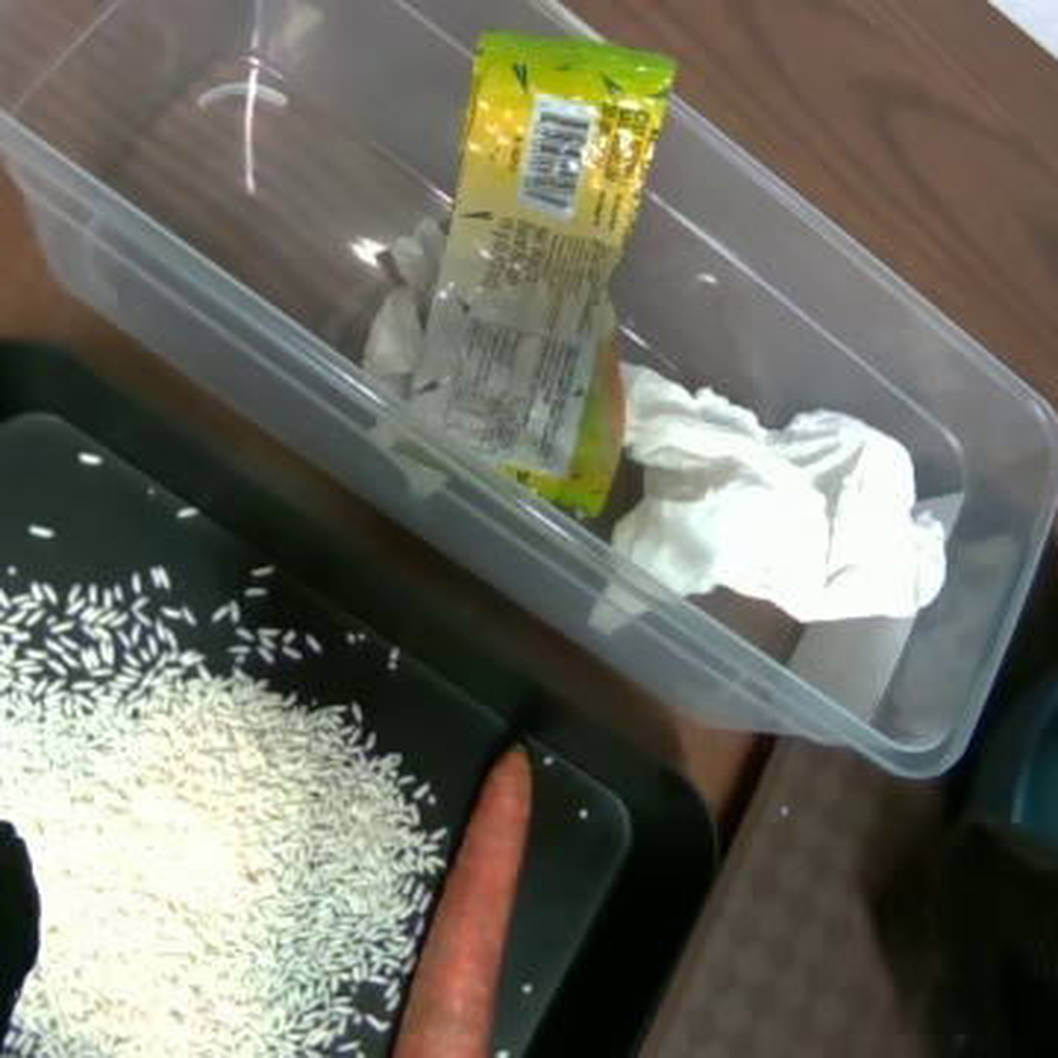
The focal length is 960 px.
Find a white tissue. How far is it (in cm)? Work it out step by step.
Position in the image: (774, 515)
Opposite edges: (644, 476), (941, 545)
Apparent span = √((941 - 644)² + (545 - 476)²) = 305 px
Real span ≈ 9.8 cm
Depth = focal length × real span / apparent span = 960 × 9.8 / 305 = 30.8 cm
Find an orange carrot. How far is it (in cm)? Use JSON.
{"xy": [474, 930], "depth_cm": 28.7}
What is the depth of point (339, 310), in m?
0.335
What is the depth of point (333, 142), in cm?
34.7
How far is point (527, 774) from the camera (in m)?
0.310
